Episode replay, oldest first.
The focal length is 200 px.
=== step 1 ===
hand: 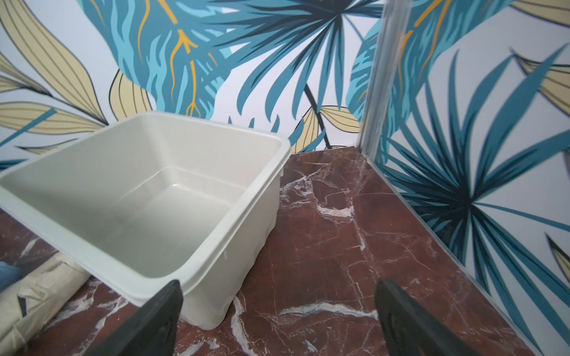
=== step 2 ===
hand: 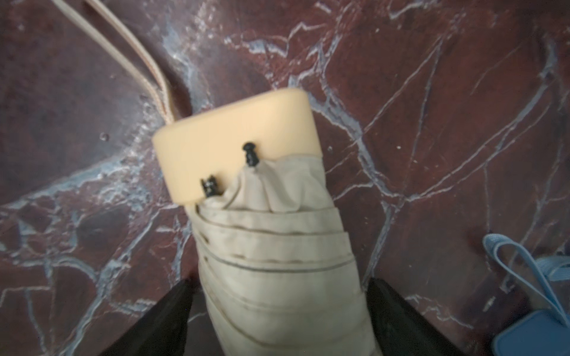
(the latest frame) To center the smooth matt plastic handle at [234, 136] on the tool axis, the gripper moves 16 millimetres to the left and 69 millimetres up.
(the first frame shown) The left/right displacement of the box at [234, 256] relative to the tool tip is 48 millimetres to the left.
